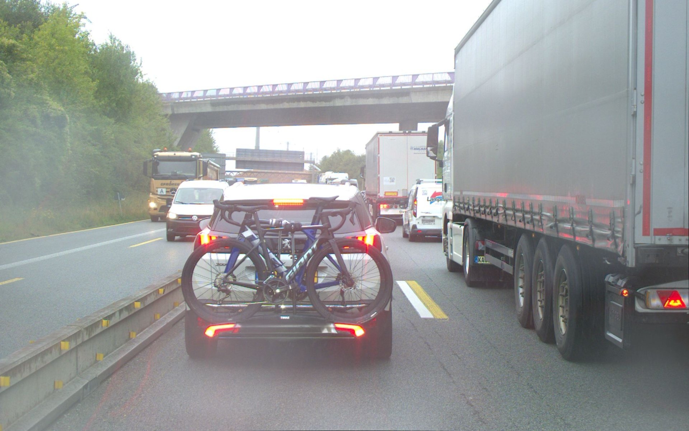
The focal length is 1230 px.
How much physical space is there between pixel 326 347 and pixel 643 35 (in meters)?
3.37

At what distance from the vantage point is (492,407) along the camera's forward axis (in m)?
8.76

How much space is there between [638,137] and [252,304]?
3496 millimetres

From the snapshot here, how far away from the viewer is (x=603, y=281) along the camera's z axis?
7956 mm

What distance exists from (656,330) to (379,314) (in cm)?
243

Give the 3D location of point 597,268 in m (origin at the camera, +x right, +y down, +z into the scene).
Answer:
(1.66, 0.37, 8.00)

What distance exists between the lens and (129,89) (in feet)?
262

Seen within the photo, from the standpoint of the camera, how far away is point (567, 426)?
8032 mm

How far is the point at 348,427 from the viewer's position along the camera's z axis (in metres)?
8.46

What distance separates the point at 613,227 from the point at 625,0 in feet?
6.02

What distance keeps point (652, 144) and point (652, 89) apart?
0.35 m

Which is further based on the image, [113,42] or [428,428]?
[113,42]

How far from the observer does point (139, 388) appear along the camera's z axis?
9.44m

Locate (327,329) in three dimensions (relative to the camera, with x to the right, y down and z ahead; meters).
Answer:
(-0.11, 0.89, 9.37)

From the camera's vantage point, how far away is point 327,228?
31.3 feet

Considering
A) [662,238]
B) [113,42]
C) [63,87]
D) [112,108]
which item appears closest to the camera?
[662,238]

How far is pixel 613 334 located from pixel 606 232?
6.45ft

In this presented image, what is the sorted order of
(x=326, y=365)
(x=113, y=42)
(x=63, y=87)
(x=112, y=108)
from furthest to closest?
(x=113, y=42) > (x=112, y=108) > (x=63, y=87) > (x=326, y=365)

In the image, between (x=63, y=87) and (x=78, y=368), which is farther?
(x=63, y=87)

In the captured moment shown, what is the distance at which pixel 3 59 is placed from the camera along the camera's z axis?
51.2 metres

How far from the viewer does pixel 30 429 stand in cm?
719

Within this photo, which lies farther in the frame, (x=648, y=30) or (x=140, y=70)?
(x=140, y=70)

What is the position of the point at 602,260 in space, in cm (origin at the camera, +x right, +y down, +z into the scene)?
(169, 32, 796)
